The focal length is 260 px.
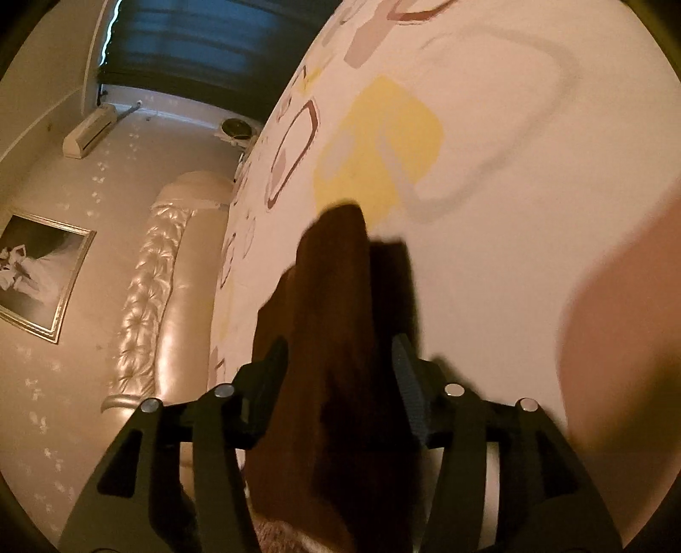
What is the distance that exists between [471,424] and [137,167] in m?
2.612

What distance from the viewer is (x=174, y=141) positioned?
1.995 meters

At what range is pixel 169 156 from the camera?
73.56 inches

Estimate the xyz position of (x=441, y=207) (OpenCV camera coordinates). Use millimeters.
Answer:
(63, -41, 150)

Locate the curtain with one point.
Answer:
(204, 38)

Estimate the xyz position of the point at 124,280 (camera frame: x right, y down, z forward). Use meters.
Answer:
(-1.367, 0.039, 1.234)

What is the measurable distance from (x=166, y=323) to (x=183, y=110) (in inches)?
101.72

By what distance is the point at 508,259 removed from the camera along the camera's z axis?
0.348 ft

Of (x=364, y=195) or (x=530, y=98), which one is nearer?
(x=530, y=98)

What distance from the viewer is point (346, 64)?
36.7 cm

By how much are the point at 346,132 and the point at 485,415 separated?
324 mm

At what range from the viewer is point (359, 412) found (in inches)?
4.85

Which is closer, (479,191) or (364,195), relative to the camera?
(479,191)

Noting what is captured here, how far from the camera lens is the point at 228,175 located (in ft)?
6.558

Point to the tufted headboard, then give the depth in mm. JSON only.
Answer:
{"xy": [157, 297], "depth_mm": 1130}

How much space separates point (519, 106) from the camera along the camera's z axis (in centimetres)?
9.9

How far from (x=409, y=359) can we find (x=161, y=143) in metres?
2.887

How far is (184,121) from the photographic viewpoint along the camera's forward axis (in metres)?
2.227

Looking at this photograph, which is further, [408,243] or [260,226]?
[260,226]
